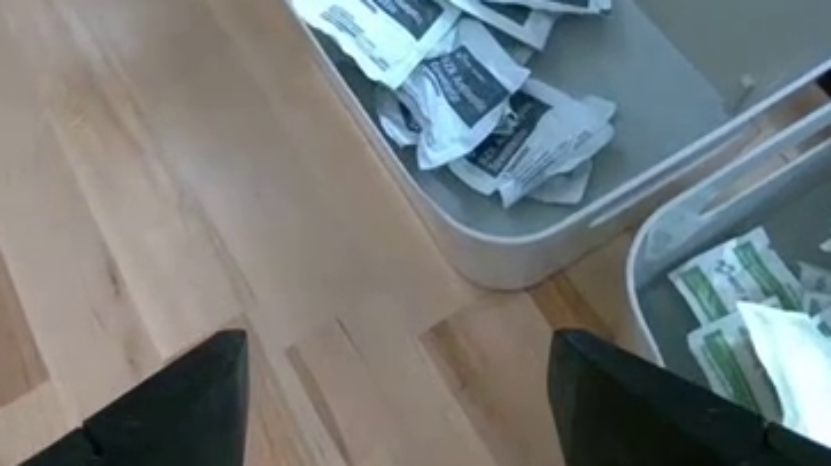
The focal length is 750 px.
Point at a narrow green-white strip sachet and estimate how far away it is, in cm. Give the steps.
Pixel: (735, 274)
Endpoints: (692, 307), (786, 264)
Size in pixels = sqrt((786 - 692)^2 + (307 - 264)^2) = 103 px
Actual size: about 3.3 cm
Depth = focal length * actual size / size in pixels = 750 * 3.3 / 103 = 24.0 cm
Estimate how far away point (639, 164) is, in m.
0.282
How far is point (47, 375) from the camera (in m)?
0.301
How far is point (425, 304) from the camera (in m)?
0.284
